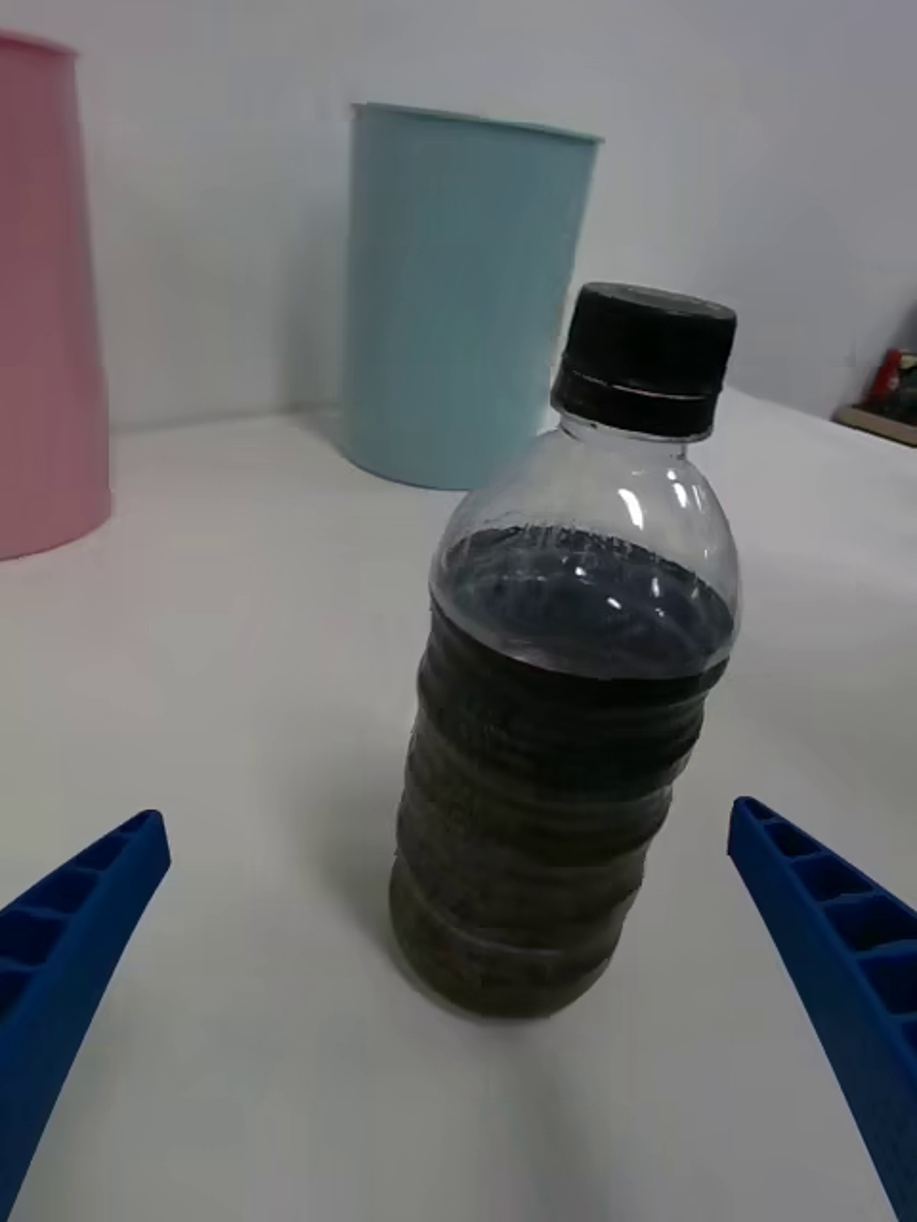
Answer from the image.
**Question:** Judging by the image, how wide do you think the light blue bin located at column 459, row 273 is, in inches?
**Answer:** Around 5.7 inches

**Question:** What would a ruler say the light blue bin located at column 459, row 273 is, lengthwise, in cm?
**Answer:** Around 21.6 centimeters

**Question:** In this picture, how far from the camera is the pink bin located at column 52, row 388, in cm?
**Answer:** Around 36.1 centimeters

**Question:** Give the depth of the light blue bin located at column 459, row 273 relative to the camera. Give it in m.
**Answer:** Around 0.454 meters

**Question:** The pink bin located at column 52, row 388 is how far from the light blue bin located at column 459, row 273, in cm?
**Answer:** Around 23.9 centimeters

